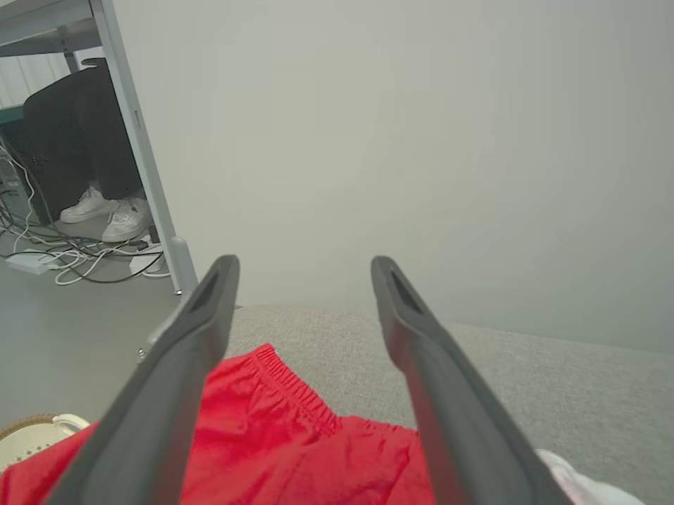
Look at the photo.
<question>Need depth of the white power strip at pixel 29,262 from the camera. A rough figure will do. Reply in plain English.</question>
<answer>The scene depth at the white power strip at pixel 29,262 is 115 cm.</answer>
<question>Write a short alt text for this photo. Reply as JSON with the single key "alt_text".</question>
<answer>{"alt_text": "Two dark gripper fingers reach over a red garment on a grey surface, with a plain pale panel behind and a person's white shoes near cables at the left."}</answer>
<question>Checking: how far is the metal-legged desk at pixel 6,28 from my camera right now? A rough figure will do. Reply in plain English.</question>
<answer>The image puts the metal-legged desk at pixel 6,28 at a depth of 80 cm.</answer>
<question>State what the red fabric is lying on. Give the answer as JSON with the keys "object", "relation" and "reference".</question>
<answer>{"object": "red fabric", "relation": "on", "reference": "grey textured surface"}</answer>
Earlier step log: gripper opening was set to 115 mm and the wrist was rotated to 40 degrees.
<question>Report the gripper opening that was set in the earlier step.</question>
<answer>115 mm</answer>
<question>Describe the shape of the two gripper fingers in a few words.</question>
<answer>long, tapered, with rounded tips</answer>
